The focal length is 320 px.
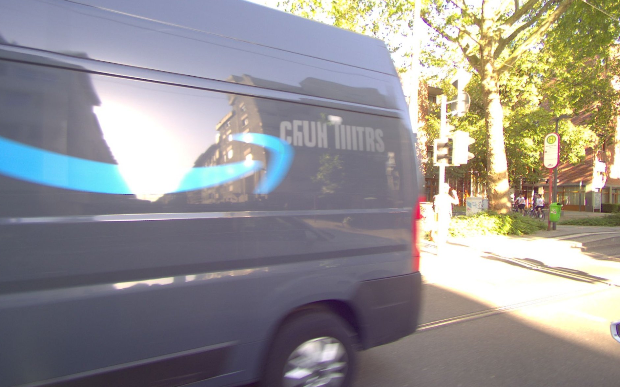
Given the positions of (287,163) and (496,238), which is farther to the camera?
(496,238)

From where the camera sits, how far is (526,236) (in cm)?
1070

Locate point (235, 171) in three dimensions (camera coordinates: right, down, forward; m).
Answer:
(-0.41, -0.11, 1.79)

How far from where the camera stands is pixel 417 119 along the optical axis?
253cm

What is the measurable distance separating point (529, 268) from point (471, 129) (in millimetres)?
25051

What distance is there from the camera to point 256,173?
1834 millimetres

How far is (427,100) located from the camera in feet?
8.43

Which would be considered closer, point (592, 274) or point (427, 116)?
point (427, 116)

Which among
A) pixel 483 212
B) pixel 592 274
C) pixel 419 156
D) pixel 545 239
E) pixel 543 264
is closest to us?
pixel 419 156

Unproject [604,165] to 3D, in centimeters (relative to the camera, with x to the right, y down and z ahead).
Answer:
(3711, -343, 4046)

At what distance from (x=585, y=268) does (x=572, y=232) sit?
5.49 m

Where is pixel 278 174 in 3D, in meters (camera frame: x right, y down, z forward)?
(-0.19, -0.11, 1.90)

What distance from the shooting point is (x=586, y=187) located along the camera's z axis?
38.7 metres

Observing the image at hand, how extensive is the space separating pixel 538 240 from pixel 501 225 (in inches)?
78.6

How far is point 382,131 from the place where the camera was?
7.64 feet

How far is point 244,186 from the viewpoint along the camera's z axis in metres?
1.81

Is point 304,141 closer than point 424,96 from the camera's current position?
Yes

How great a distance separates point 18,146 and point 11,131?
0.21 feet

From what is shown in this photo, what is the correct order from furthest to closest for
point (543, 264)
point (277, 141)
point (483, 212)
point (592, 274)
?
point (483, 212) > point (543, 264) > point (592, 274) > point (277, 141)

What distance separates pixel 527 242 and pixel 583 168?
40.1 meters

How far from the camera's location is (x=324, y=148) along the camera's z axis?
2093mm

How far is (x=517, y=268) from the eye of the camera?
22.6ft

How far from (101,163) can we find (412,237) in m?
2.04
